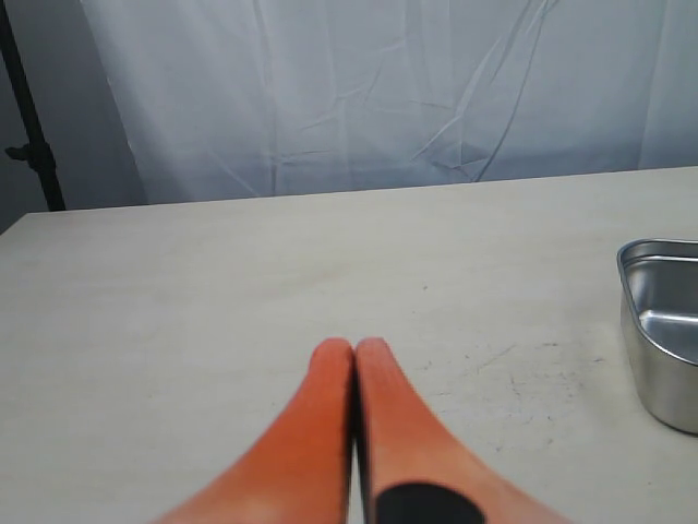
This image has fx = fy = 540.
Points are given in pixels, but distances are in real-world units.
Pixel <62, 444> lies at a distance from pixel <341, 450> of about 14.4 inches.
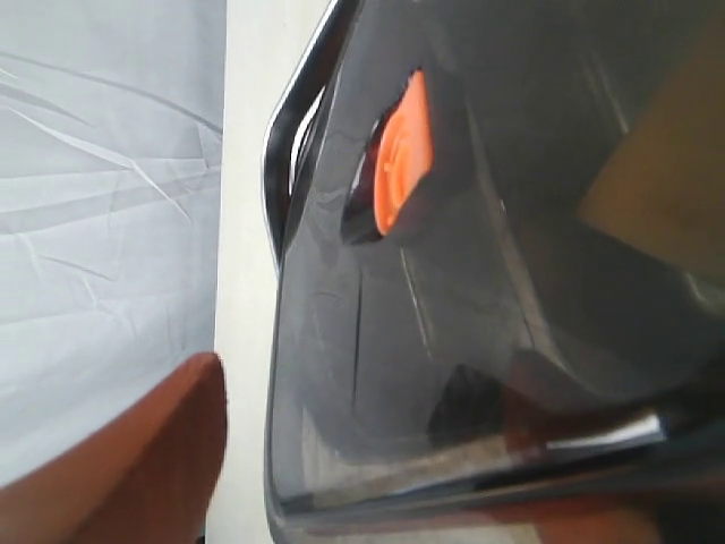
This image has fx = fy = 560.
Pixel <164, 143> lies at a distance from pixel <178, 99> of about 1.9 inches.
